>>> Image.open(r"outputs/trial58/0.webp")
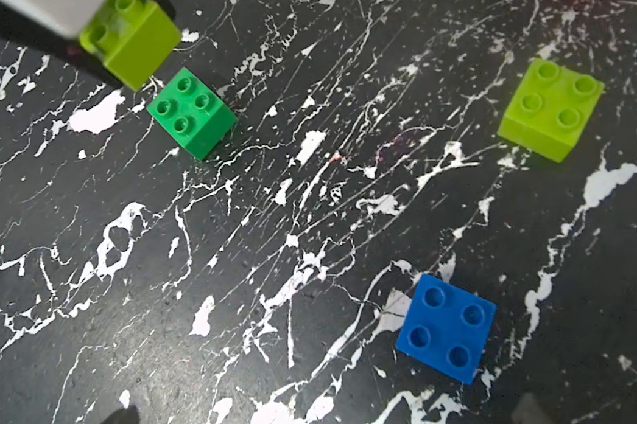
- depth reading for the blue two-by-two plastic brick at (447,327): 166 millimeters
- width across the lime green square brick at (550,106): 32 millimeters
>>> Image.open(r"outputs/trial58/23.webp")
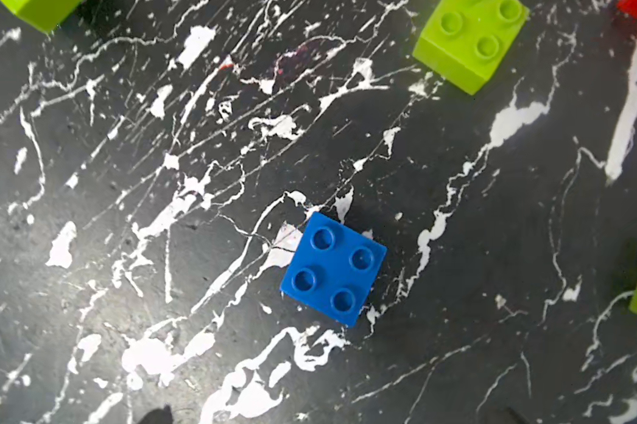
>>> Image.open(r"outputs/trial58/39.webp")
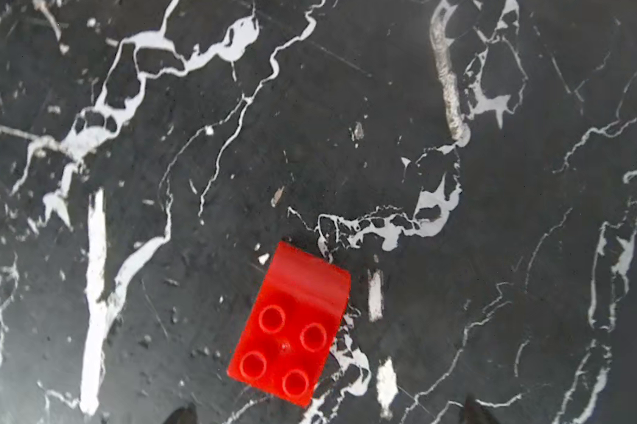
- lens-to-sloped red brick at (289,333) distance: 148 millimeters
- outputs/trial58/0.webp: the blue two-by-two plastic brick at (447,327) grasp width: 32 millimeters
